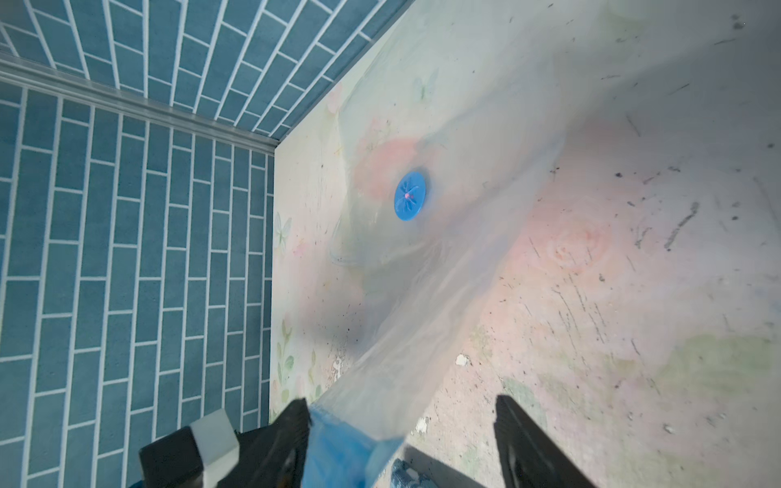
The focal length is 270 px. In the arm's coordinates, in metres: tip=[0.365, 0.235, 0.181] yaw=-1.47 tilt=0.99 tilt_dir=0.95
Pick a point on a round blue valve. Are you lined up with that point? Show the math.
Round blue valve: pixel (410, 190)
Where the gripper would land, going straight down: (565, 348)
Offset right in the picture: about -0.156 m
Offset up in the picture: about 0.151 m
Picture right, in the arm's axes = (cos(yaw), sin(yaw)) = (cos(-1.47), sin(-1.47)) = (0.101, -0.995)
Picture up, in the arm's axes = (-sin(yaw), cos(yaw)) = (0.995, 0.101)
Move = offset right * picture right + offset up * picture up = -0.156 * (0.101, -0.995) + 0.151 * (0.995, 0.101) = (0.134, 0.170) m
New position = tip + move = (0.365, 0.235) + (0.134, 0.170) = (0.499, 0.405) m
Distance to move = sqrt(0.134^2 + 0.170^2) = 0.216 m
Lined up (within 0.02 m)? 0.216 >= 0.02, so no
